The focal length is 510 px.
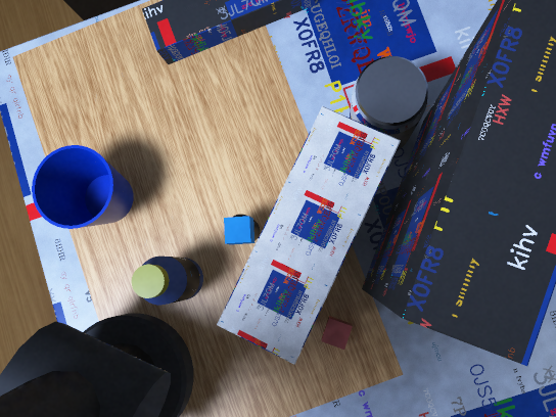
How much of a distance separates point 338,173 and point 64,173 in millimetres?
327

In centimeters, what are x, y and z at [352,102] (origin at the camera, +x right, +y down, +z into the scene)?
(6.8, -9.7, 46.8)

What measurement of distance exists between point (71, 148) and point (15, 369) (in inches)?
8.29

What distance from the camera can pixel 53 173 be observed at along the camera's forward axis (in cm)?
52.5

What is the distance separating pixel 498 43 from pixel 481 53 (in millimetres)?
46

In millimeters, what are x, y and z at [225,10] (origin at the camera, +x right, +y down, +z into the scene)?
(-56, -210, 551)

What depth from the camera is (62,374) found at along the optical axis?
40.2 cm

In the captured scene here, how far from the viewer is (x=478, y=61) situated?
28.4 centimetres

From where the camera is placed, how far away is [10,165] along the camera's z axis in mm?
1536

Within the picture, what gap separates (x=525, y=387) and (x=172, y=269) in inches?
14.73

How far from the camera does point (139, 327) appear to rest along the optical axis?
525 mm

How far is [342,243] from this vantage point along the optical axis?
0.338 meters

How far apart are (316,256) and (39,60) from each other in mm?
455

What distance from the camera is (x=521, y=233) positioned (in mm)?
222

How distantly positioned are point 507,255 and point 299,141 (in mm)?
364

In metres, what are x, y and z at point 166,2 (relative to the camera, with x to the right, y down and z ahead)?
(-0.120, -0.221, 0.559)

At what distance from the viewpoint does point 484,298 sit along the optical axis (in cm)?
22.1

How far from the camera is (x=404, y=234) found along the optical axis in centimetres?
33.4
